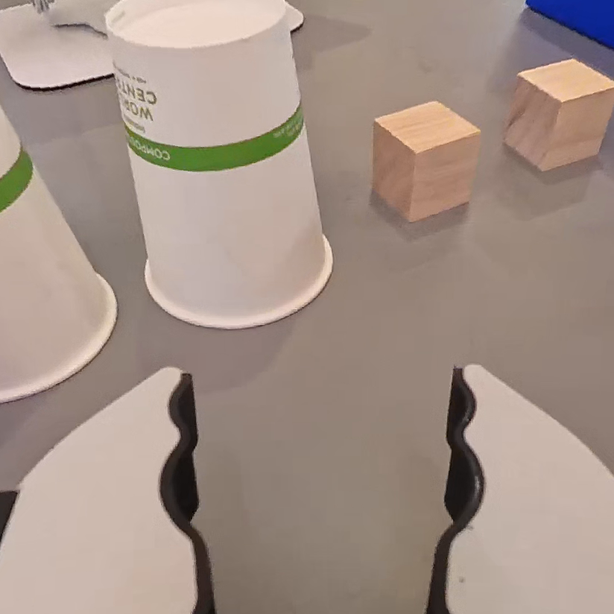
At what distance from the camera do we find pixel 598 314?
0.265 metres

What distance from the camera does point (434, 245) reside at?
308 mm

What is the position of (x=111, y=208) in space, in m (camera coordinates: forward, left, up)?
(0.345, 0.105, 0.048)

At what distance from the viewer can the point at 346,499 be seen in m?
0.201

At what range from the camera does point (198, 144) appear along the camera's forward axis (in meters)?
0.226

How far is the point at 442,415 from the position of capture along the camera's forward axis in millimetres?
227

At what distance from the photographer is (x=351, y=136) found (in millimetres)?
392

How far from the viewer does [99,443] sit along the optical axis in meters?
0.099

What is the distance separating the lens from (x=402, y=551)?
0.186 meters

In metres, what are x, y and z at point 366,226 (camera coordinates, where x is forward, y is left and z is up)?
(0.322, -0.031, 0.037)

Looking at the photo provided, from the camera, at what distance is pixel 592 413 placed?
0.224 m
